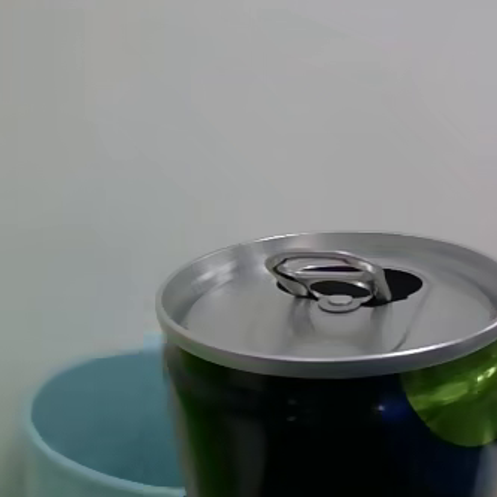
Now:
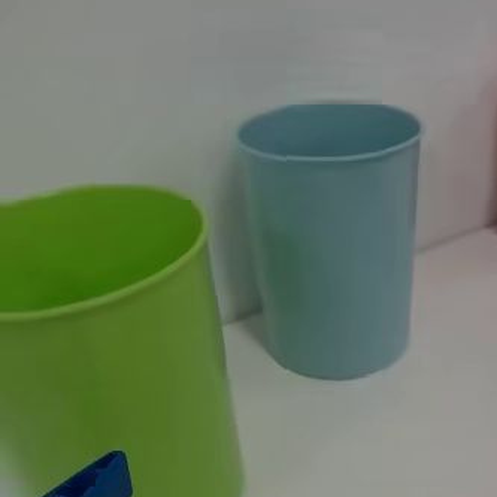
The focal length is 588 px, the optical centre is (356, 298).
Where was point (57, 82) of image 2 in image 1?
out of view
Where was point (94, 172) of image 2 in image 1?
out of view
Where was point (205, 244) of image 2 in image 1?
out of view
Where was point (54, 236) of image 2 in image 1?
out of view
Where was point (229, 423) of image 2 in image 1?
out of view
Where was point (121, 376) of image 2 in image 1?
out of view
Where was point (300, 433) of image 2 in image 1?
out of view
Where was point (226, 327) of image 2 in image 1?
out of view
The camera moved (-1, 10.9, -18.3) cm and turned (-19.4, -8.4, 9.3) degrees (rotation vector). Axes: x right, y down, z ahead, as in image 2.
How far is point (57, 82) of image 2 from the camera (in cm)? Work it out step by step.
Match in image 1: out of view, so can't triangulate
Depth by eye ≈ 45.9 cm
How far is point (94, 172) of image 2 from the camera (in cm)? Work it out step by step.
Match in image 1: out of view, so can't triangulate
Depth by eye ≈ 50.5 cm
